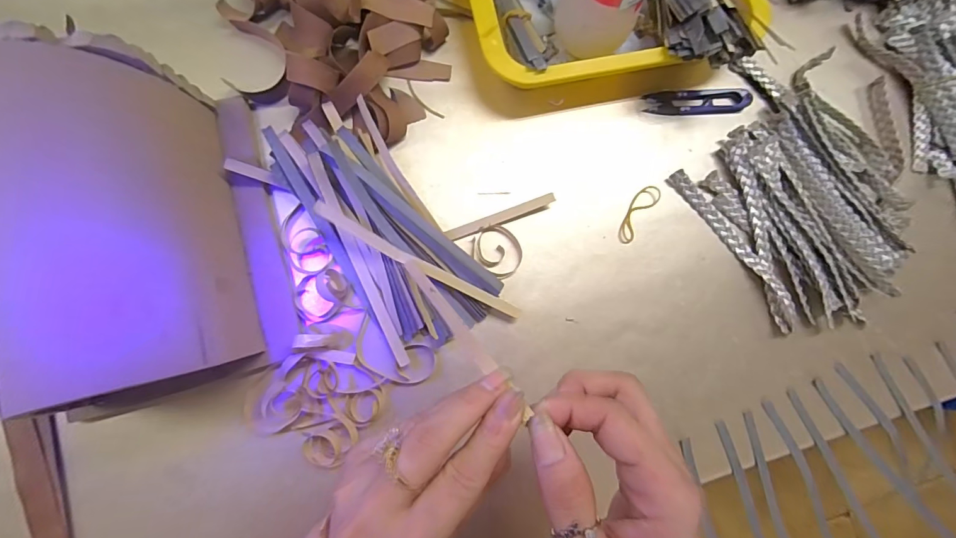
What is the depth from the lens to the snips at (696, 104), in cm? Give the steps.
Edge pixels: (645, 104), (753, 100)
Physical span across the view ≈ 9.9 cm
Apparent span = √((753 − 645)² + (104 − 100)²) = 108 px
Focal length ≈ 430 px
Depth = focal length × physical span ÷ apparent span = 430 × 9.9 ÷ 108 = 39.4 cm
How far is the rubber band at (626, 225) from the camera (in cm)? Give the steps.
Edge pixels: (655, 186), (619, 241)
Physical span across the view ≈ 5.7 cm
Apparent span = √((655 − 619)² + (241 − 186)²) = 66 px
Depth = focal length × physical span ÷ apparent span = 430 × 5.7 ÷ 66 = 37.1 cm
